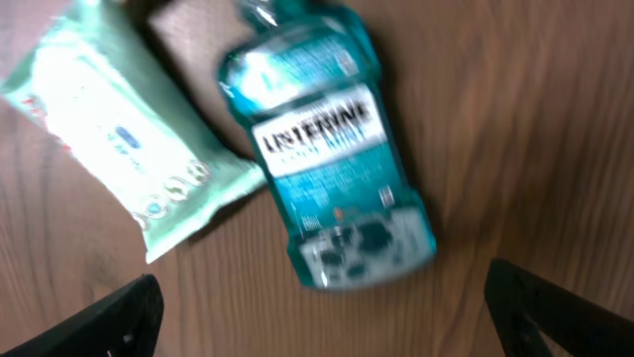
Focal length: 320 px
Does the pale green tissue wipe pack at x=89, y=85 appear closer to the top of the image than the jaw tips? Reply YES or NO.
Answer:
YES.
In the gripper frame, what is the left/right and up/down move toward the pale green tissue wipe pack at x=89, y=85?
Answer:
The in-plane displacement from the gripper axis to the pale green tissue wipe pack at x=89, y=85 amounts to 11 cm to the left and 5 cm up.
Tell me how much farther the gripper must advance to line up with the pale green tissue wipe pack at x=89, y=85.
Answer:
Approximately 9 cm.
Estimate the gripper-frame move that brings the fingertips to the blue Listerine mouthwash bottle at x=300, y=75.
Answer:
Go 1 cm to the left, 5 cm up and 8 cm forward.
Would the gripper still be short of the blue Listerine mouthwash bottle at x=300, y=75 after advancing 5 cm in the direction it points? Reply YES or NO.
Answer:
YES
